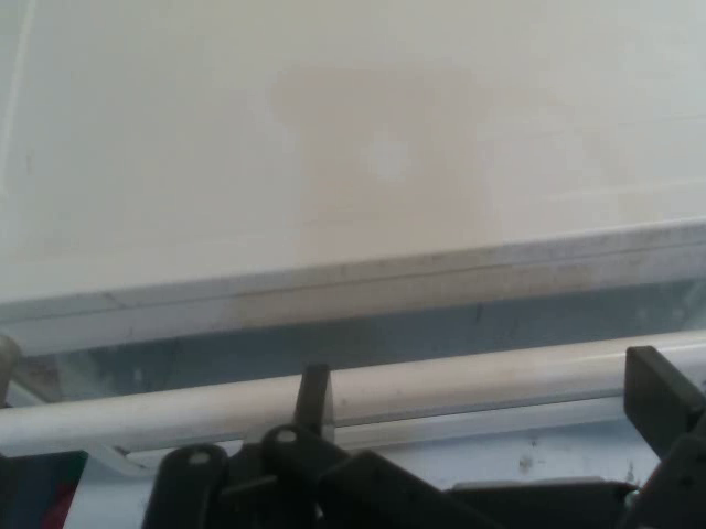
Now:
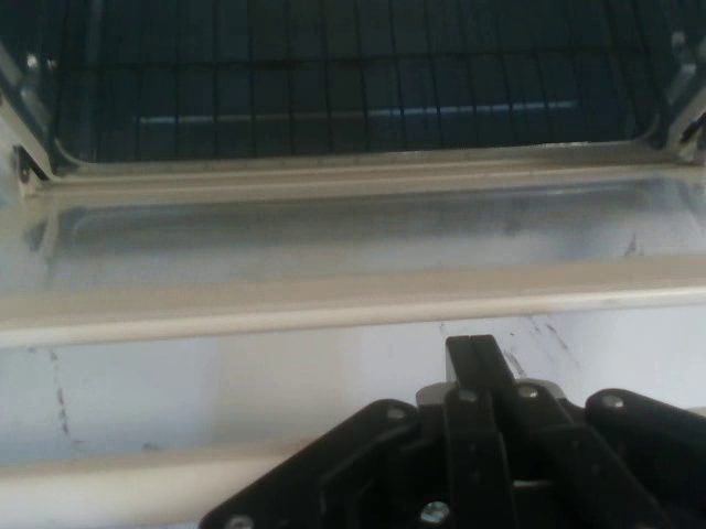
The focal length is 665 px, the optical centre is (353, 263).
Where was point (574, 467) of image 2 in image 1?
on the gripper
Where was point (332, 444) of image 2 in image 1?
on the gripper
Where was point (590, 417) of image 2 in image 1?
on the gripper
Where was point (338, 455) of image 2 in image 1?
on the gripper
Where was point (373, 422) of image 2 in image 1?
on the gripper
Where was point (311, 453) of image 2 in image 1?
on the gripper
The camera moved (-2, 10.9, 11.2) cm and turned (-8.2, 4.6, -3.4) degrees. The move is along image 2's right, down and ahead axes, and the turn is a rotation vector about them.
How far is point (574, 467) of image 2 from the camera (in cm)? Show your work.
Match in image 1: it moves with the camera, so can't triangulate
Depth by eye ~ 10.5 cm
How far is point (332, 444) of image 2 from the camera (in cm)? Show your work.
Match in image 1: it moves with the camera, so can't triangulate
Depth by eye ~ 12.1 cm
